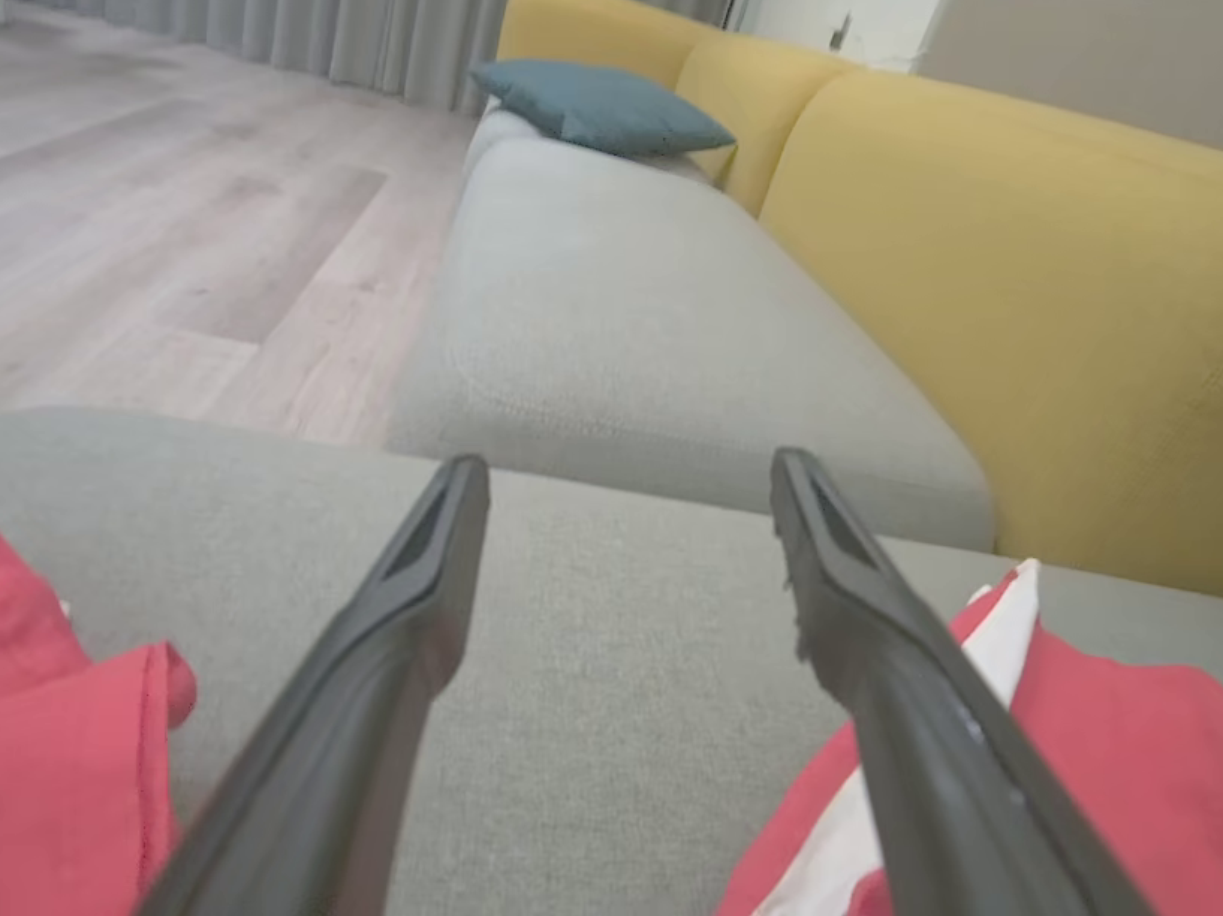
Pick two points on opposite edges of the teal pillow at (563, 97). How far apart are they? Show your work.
Physical span ≈ 64.6 cm
Endpoints: (471, 73), (733, 143)
Span in the image = √((733 - 471)² + (143 - 73)²) = 271 px
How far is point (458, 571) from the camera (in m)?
0.086
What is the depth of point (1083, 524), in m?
0.673
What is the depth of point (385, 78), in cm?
335.4
